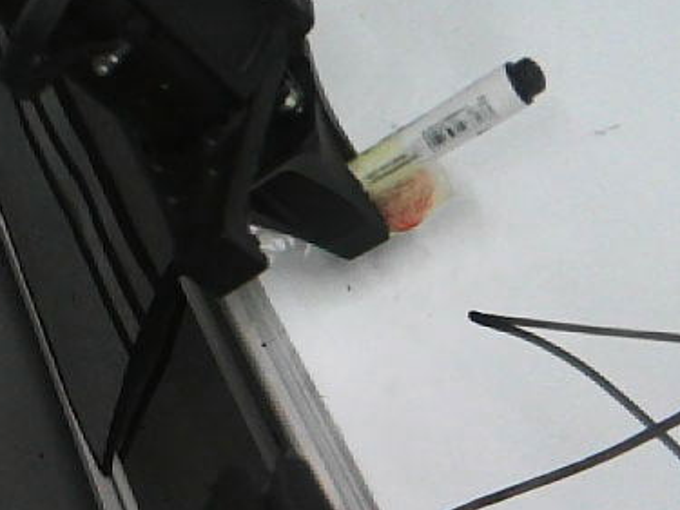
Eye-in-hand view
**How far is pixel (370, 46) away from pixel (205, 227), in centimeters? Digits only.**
18.8

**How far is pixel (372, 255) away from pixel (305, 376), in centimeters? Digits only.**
5.8

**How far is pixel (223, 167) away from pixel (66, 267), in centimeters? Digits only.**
50.1

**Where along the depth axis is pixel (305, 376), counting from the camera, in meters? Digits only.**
0.366

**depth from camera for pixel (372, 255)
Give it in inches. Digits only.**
14.8

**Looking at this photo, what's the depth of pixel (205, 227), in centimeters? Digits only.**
25.5

